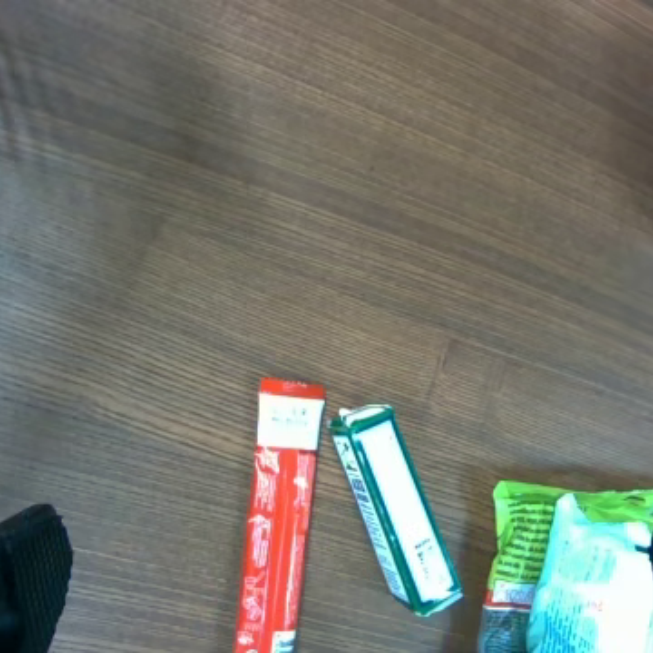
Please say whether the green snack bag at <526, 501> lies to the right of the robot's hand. Yes
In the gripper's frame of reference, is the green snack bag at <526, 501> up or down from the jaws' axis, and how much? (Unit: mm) Down 144 millimeters
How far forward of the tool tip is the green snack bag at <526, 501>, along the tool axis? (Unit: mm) 166 millimeters
